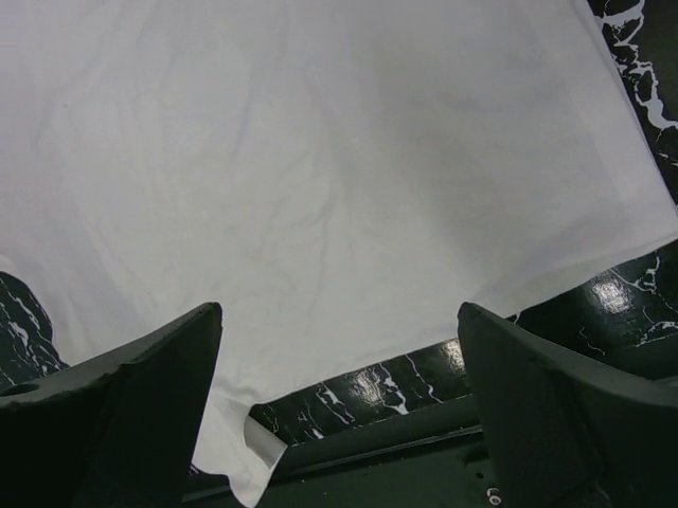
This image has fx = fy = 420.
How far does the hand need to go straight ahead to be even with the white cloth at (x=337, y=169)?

6.7 inches

